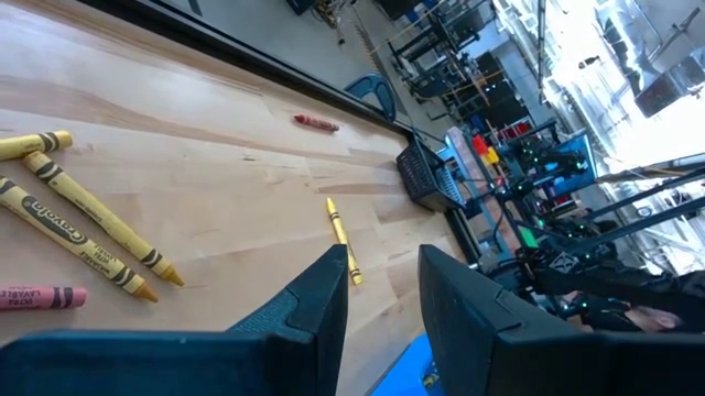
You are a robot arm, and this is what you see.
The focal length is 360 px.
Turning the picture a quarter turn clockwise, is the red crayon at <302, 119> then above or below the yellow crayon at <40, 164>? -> below
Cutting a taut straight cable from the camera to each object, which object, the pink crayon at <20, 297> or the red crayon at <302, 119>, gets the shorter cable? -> the pink crayon
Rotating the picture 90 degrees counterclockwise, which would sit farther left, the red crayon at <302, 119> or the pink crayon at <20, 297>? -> the red crayon
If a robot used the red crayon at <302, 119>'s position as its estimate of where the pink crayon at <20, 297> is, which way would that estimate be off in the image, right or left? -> right
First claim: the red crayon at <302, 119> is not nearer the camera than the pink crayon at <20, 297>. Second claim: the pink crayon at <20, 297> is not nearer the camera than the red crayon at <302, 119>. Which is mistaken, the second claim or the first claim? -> the second claim
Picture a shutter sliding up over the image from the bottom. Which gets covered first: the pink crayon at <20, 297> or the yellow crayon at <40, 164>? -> the pink crayon
